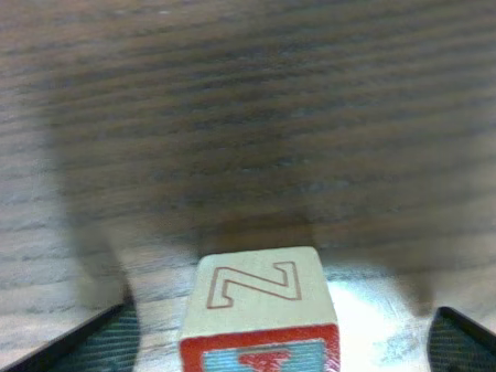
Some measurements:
In the left-right direction, how far is the cube from the fingers?
left: 0.003 m
